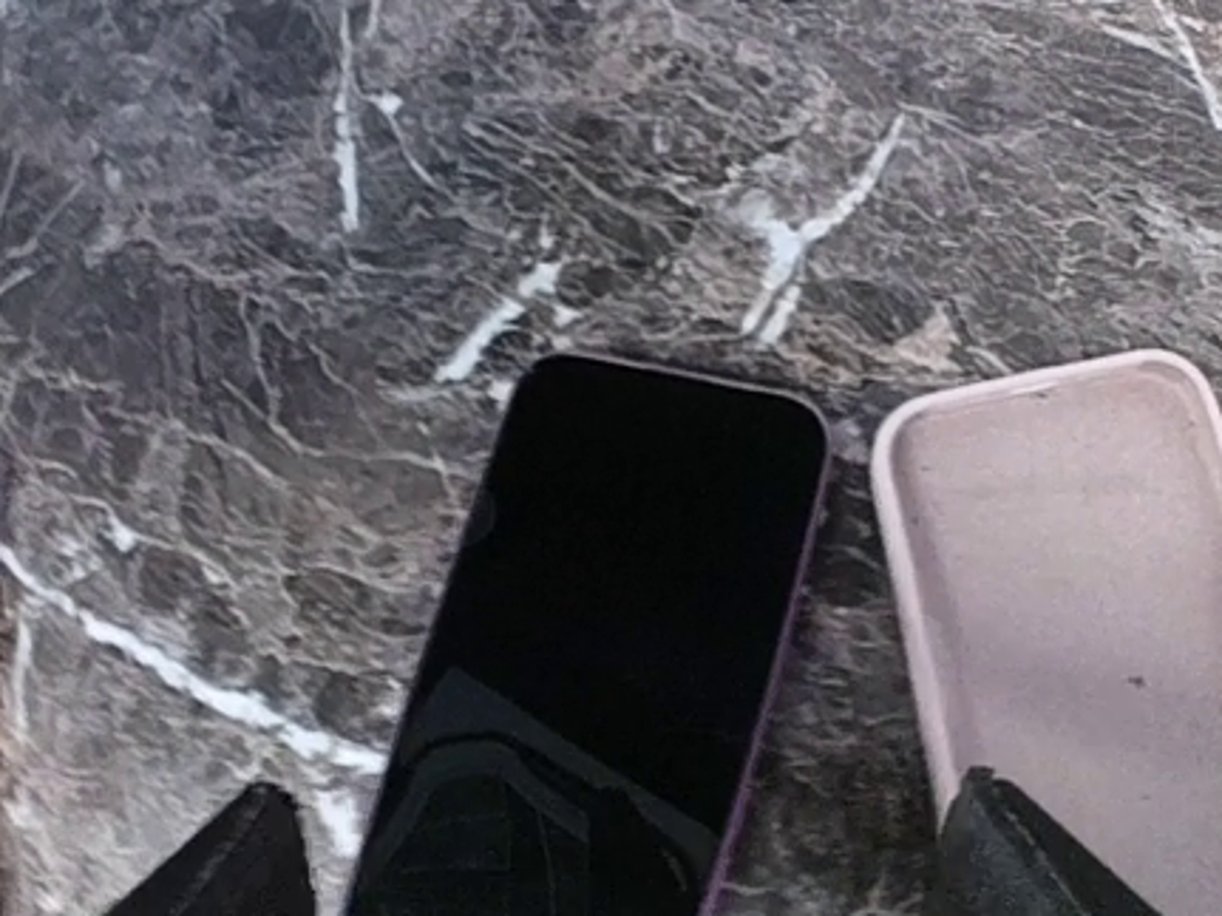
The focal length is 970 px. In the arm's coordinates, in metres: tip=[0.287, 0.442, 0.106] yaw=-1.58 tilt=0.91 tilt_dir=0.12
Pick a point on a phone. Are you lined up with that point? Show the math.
Phone: at (568, 778)
Where the gripper would land, going straight down: (706, 816)
Error right in the picture ≈ -0.027 m
Error up in the picture ≈ 0.008 m
Picture right, in the arm's axes = (cos(yaw), sin(yaw)) = (cos(-1.58), sin(-1.58)) = (-0.009, -1.000)
Picture up, in the arm's axes = (-sin(yaw), cos(yaw)) = (1.000, -0.009)
Move = error right × picture right + error up × picture up = -0.027 × (-0.009, -1.000) + 0.008 × (1.000, -0.009) = (0.008, 0.027) m
New position = tip + move = (0.287, 0.442) + (0.008, 0.027) = (0.295, 0.469) m
Length of the move = √(0.008² + 0.027²) = 0.028 m
Lined up (within 0.02 m)? 0.028 ≥ 0.02, so no
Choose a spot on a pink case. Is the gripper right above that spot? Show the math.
Pink case: at (1090, 608)
Where the gripper would land, going straight down: (706, 816)
Error right in the picture ≈ 0.078 m
Error up in the picture ≈ 0.035 m
Picture right, in the arm's axes = (cos(yaw), sin(yaw)) = (cos(-1.58), sin(-1.58)) = (-0.009, -1.000)
Picture up, in the arm's axes = (-sin(yaw), cos(yaw)) = (1.000, -0.009)
Move = error right × picture right + error up × picture up = 0.078 × (-0.009, -1.000) + 0.035 × (1.000, -0.009) = (0.034, -0.078) m
New position = tip + move = (0.287, 0.442) + (0.034, -0.078) = (0.321, 0.364) m
Length of the move = √(0.034² + (-0.078)²) = 0.085 m
Lined up (within 0.02 m)? 0.085 ≥ 0.02, so no
